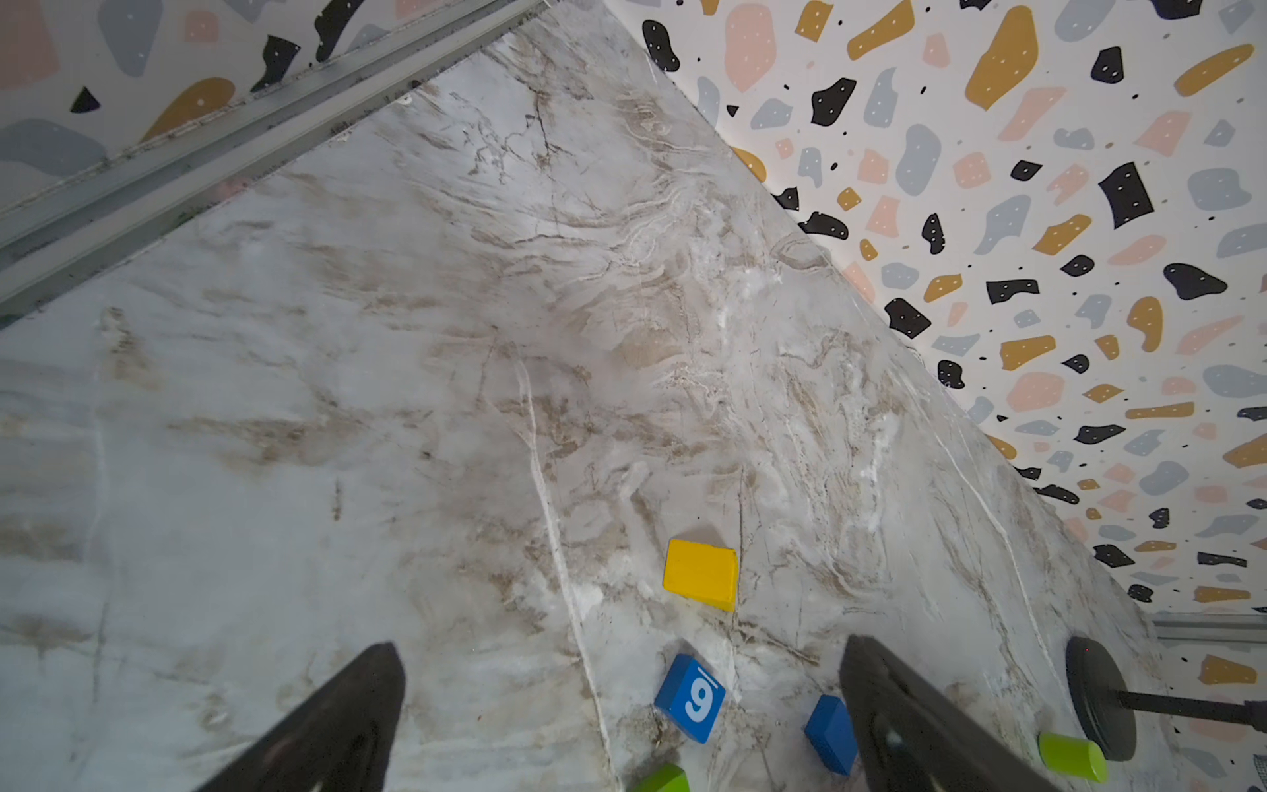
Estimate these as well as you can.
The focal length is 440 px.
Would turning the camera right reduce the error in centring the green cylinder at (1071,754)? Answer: yes
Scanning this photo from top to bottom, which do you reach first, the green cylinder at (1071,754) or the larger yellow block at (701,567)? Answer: the larger yellow block
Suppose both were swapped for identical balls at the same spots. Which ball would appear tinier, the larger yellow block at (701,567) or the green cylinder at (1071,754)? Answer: the green cylinder
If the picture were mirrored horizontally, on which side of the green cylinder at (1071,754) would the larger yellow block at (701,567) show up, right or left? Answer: right
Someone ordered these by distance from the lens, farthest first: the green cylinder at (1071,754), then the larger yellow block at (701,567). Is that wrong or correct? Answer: correct
